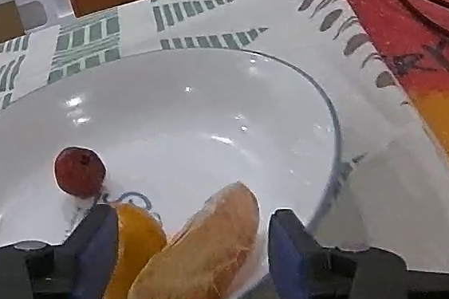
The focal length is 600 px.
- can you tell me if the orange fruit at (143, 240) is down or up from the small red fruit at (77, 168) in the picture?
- Down.
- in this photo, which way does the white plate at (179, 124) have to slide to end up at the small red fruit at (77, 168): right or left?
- Left.
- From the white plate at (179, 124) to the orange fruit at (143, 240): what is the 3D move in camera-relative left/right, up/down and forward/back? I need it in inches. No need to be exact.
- Left: 0 inches, down: 1 inch, back: 4 inches.
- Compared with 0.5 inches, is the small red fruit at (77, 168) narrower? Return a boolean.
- False
